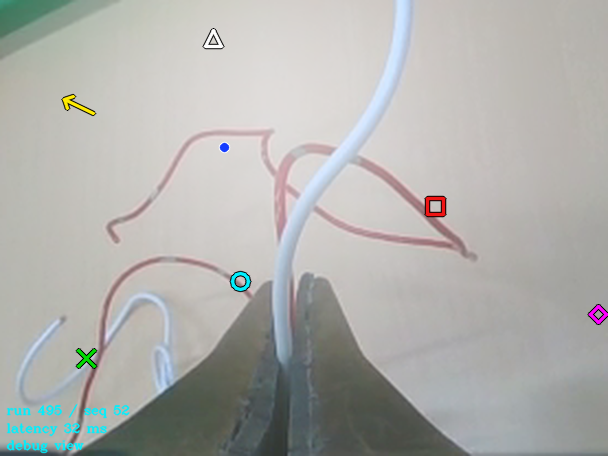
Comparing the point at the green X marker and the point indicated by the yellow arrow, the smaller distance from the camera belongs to the point at the green X marker.
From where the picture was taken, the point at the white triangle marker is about 11.7 inches away.
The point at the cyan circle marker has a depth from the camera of 10.1 inches.
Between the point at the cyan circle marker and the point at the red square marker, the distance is 2.5 inches.
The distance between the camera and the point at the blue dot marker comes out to 10.9 inches.
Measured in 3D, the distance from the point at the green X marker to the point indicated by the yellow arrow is 4.2 inches.
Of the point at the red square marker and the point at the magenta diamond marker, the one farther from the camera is the point at the red square marker.
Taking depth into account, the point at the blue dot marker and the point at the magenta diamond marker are 5.1 inches apart.
